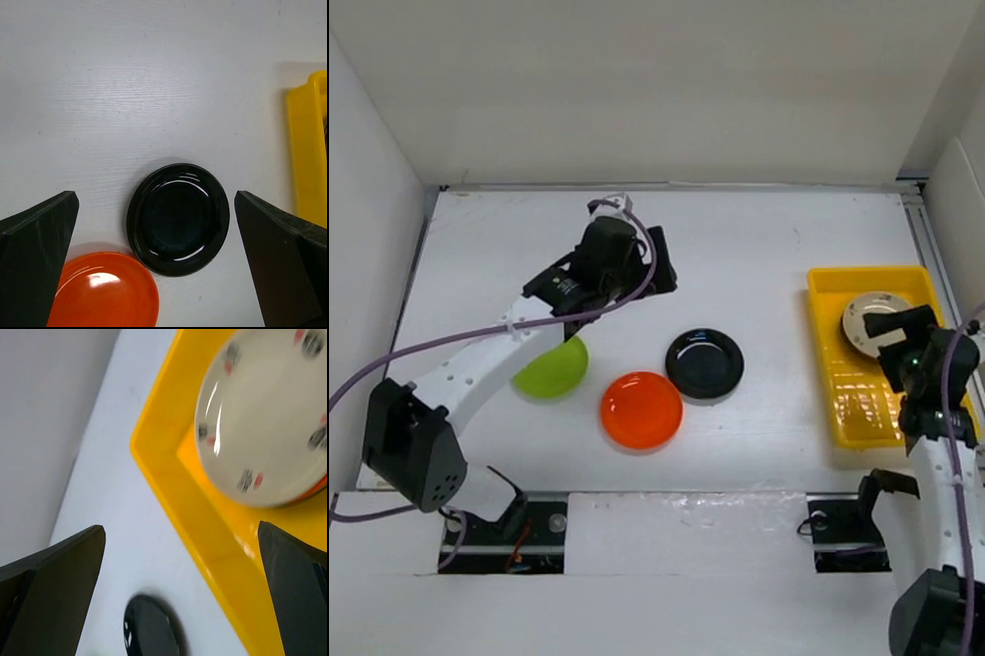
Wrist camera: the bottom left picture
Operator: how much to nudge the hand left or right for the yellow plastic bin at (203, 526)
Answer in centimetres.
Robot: 1.9 cm to the right
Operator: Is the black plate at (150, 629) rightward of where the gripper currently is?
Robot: No
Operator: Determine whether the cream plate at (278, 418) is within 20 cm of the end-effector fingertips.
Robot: Yes
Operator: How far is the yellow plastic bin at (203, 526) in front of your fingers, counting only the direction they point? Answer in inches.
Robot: About 2.8 in
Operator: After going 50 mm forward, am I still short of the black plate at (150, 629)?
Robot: No
